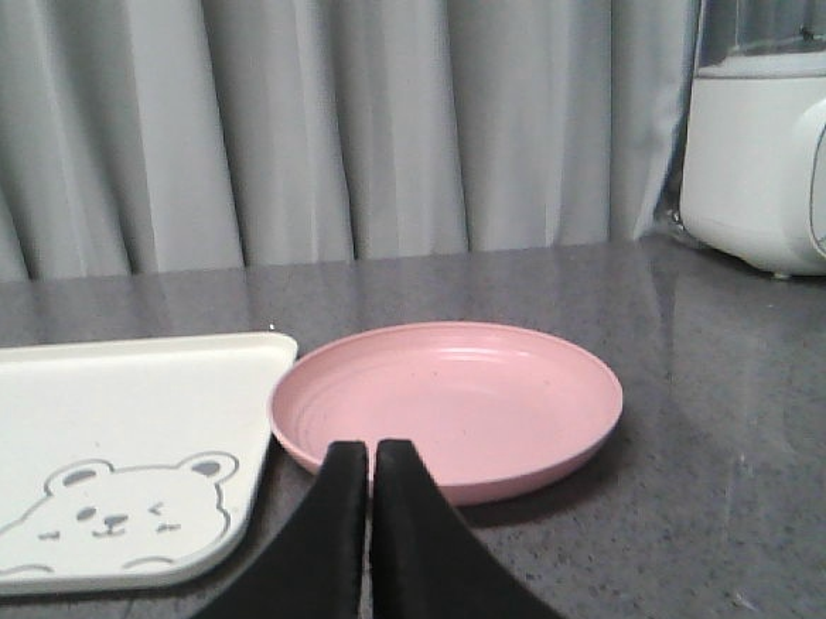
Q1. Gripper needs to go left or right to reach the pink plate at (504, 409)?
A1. right

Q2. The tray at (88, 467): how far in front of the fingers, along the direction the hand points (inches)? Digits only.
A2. 9.4

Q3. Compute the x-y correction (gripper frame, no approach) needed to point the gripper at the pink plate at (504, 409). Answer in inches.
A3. right: 3.2 / down: 5.1

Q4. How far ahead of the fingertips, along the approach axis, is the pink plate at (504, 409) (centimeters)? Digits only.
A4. 26.7

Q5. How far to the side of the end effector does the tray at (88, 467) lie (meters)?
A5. left: 0.155

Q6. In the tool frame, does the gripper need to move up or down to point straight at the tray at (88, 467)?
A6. down

